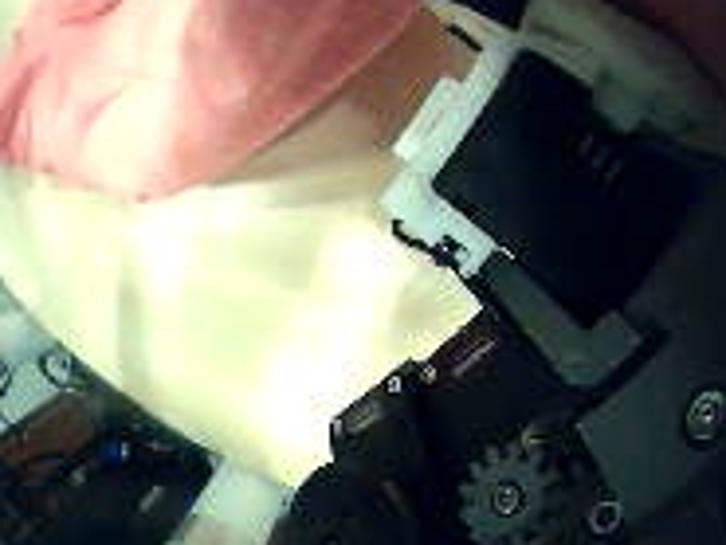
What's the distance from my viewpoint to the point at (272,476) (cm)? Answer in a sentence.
The range from the camera to the point at (272,476) is 31.1 cm.
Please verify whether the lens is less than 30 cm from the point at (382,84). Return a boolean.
True
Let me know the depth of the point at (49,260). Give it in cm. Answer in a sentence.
The point at (49,260) sits 24.8 cm from the camera.
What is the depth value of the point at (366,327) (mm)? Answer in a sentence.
The camera sees the point at (366,327) at a depth of 228 mm.
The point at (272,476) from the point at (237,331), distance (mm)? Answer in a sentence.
The 3D distance between the point at (272,476) and the point at (237,331) comes to 208 mm.
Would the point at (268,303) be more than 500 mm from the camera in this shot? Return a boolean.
False
